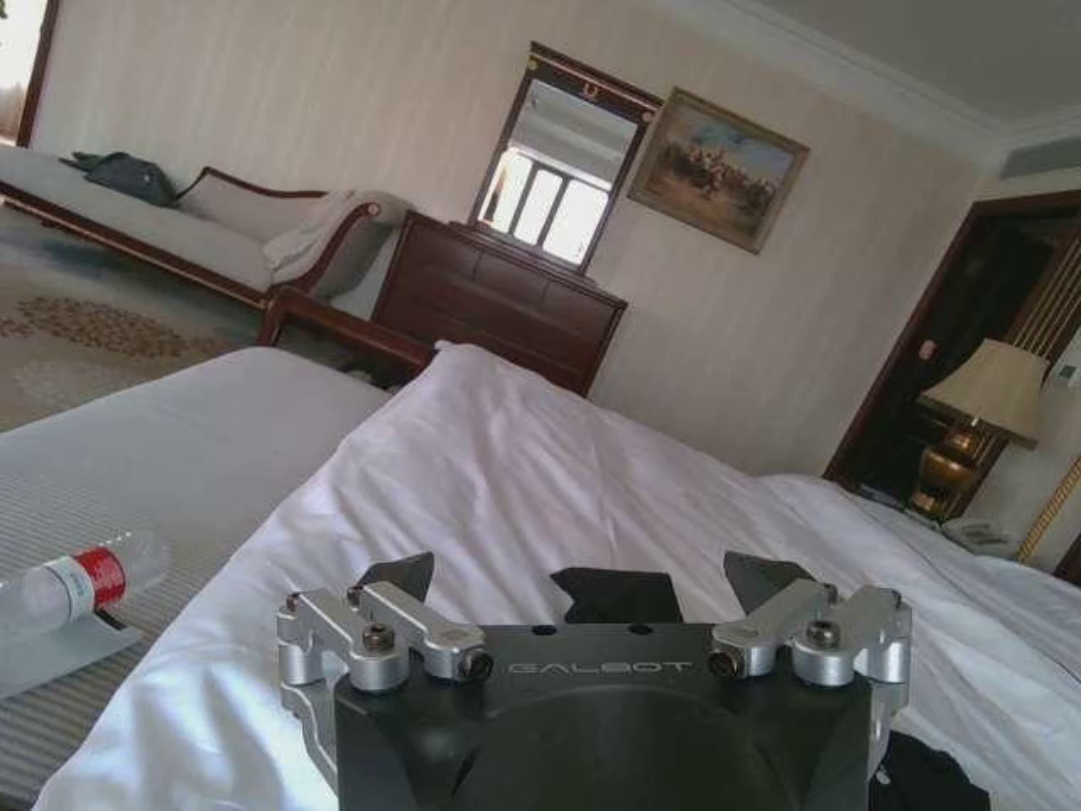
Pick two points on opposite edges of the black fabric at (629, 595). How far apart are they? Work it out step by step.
True span ≈ 11.6 cm
Endpoints: (570, 595), (674, 595)
Span in the image = 674 - 570 = 104 px
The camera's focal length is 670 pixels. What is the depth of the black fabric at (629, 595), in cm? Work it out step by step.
Depth = focal length · true span / span in the image = 670 · 11.6 / 104 = 74.7 cm
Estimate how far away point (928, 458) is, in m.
2.634
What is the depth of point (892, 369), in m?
3.655
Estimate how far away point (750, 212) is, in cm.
359.7
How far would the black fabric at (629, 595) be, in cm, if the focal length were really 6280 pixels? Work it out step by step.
Depth = focal length · true span / span in the image = 6280 · 11.6 / 104 = 700.5 cm
